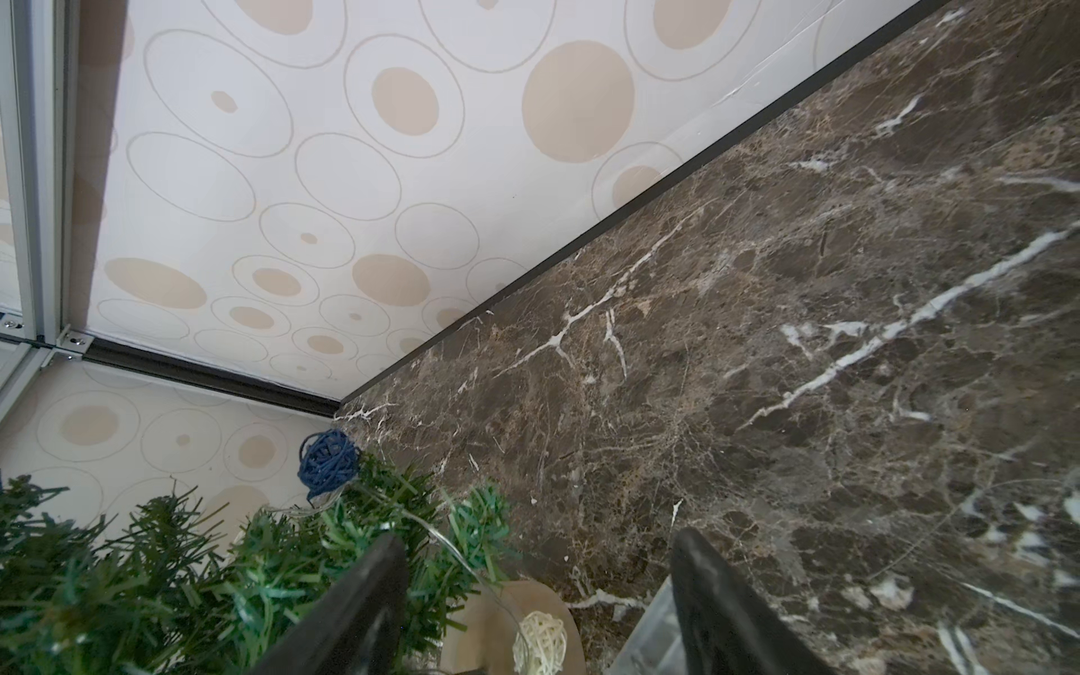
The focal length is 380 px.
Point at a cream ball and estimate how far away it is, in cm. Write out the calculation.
Position in the image: (540, 643)
Endpoints: (514, 642), (567, 642)
Apparent size = 567 - 514 = 53 px
Physical size ≈ 2.8 cm
Distance = focal length · physical size / apparent size = 380 · 2.8 / 53 = 20.1 cm
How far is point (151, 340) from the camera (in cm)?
62.6
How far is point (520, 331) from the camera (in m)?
0.451
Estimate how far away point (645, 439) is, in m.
0.295
